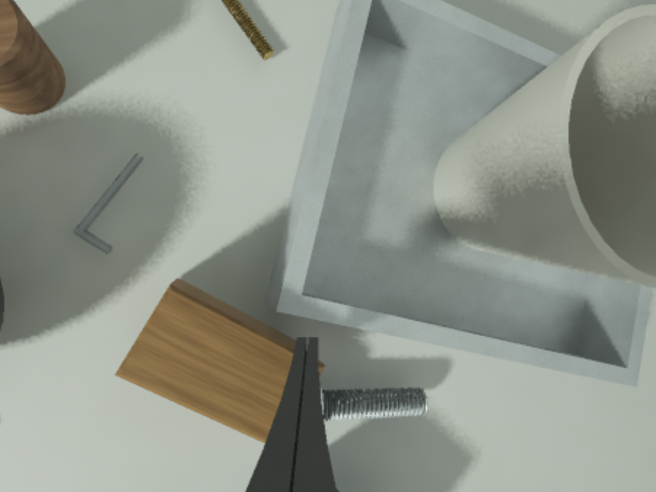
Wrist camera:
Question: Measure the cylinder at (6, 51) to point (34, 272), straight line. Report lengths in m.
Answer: I get 0.07 meters.

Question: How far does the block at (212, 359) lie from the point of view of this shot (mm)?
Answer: The camera is 130 millimeters from the block at (212, 359).

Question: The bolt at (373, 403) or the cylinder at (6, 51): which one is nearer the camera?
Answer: Closer: the cylinder

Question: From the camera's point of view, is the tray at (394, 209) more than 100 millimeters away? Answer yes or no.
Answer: Yes.

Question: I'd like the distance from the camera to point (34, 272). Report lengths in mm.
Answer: It's roughly 157 millimeters from the lens.

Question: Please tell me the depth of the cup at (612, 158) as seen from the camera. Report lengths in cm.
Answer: Roughly 18 centimeters from the viewpoint.

